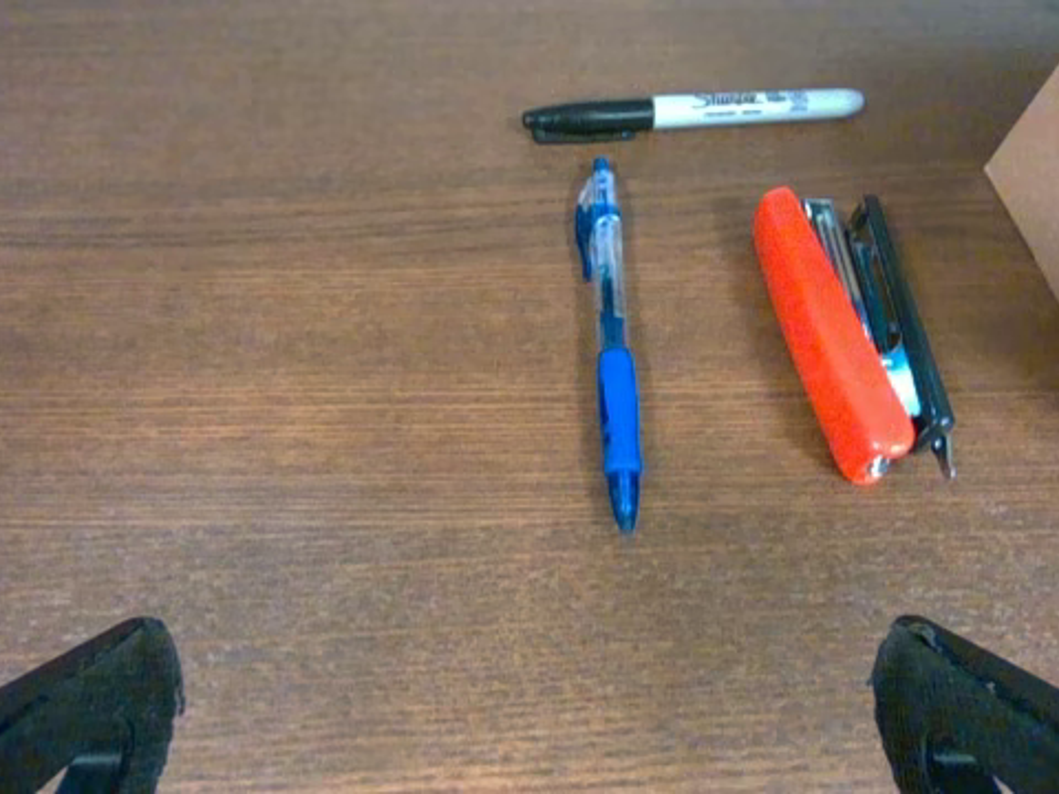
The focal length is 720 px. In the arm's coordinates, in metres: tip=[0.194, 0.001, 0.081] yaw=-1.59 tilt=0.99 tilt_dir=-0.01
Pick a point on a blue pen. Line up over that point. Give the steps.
Blue pen: at (594, 219)
Where the gripper would land: (532, 730)
Offset right in the image ≈ 0.020 m
Offset up in the image ≈ 0.163 m
Image right, in the arm's axes = (cos(yaw), sin(yaw)) = (cos(-1.59), sin(-1.59)) = (-0.019, -1.000)
Image up, in the arm's axes = (-sin(yaw), cos(yaw)) = (1.000, -0.019)
Move = offset right * image right + offset up * image up = 0.020 * (-0.019, -1.000) + 0.163 * (1.000, -0.019) = (0.163, -0.023) m
New position = tip + move = (0.194, 0.001) + (0.163, -0.023) = (0.357, -0.022) m
Length of the move = sqrt(0.163^2 + (-0.023)^2) = 0.165 m
Lined up to begin with (within 0.02 m)? 0.165 >= 0.02, so no
